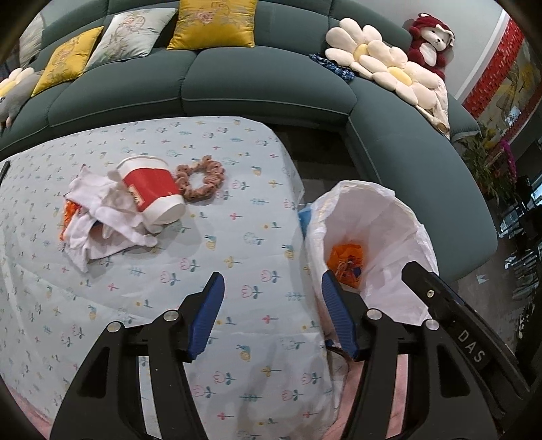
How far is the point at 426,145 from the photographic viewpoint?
62.3 centimetres

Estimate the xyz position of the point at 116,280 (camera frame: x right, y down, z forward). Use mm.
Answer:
(-191, 74, 195)

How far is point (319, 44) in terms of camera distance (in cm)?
87.2

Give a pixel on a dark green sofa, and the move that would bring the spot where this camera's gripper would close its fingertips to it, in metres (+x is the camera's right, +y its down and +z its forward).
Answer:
[264, 88], offset (-0.025, -0.508, 0.516)

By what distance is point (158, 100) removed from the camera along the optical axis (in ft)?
1.912

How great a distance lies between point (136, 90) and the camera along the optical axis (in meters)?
0.531

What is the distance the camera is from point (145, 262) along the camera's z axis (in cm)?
21.7

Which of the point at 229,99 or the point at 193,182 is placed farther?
the point at 229,99

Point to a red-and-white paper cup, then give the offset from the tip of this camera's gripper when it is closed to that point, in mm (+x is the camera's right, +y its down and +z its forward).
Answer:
(152, 190), offset (-132, -68, 73)

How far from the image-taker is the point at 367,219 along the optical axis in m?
0.381

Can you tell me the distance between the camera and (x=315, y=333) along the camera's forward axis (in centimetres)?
21.7

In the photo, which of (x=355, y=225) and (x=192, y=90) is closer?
(x=355, y=225)

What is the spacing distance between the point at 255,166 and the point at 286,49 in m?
1.021

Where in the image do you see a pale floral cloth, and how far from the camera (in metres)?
(237, 257), 0.246 metres

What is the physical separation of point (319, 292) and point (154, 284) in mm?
195

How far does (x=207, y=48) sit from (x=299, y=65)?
456 millimetres

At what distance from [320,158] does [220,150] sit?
821 mm

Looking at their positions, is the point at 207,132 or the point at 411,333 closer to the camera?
the point at 411,333

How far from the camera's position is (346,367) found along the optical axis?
25.8cm

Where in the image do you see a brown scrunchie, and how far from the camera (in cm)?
(202, 181), 28.9 cm

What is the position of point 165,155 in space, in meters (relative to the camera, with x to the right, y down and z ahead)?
(-0.176, -0.107, 0.301)

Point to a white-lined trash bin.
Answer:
[390,217]
